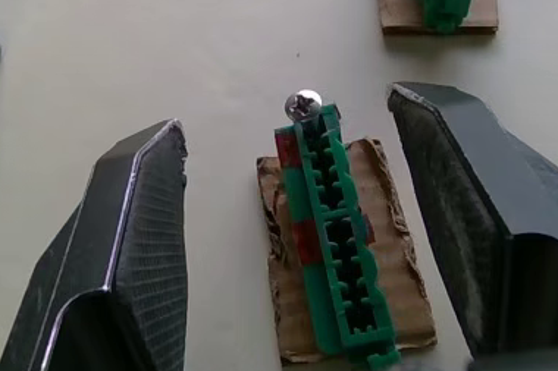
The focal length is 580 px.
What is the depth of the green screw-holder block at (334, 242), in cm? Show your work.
True size ≈ 1.3 cm
Endpoints: (298, 252), (370, 233)
Apparent size = √((370 - 298)² + (252 - 233)²) = 74 px
Distance = focal length · true size / apparent size = 580 · 1.3 / 74 = 10.2 cm
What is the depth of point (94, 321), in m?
0.06
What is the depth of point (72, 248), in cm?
6.8
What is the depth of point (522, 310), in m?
0.06
